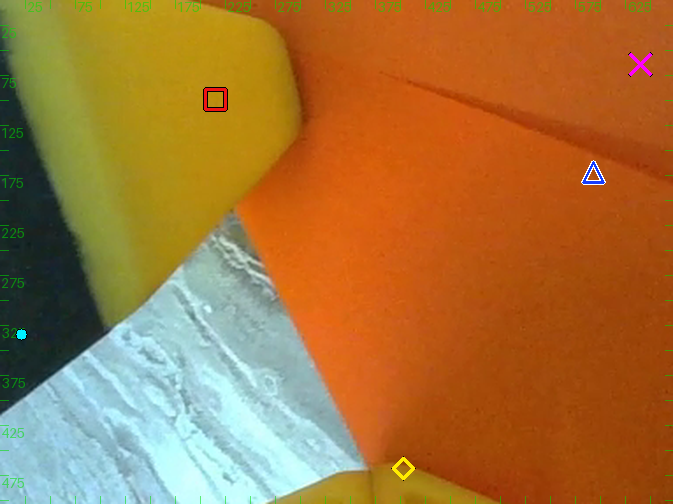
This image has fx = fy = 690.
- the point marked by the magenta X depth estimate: 6.4 centimetres
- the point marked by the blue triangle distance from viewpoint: 6.8 centimetres
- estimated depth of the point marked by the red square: 7.6 centimetres
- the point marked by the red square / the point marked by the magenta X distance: 4.4 centimetres
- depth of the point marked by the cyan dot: 6.5 centimetres
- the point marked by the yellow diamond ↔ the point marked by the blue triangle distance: 4.5 centimetres
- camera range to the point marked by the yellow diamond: 9.0 centimetres
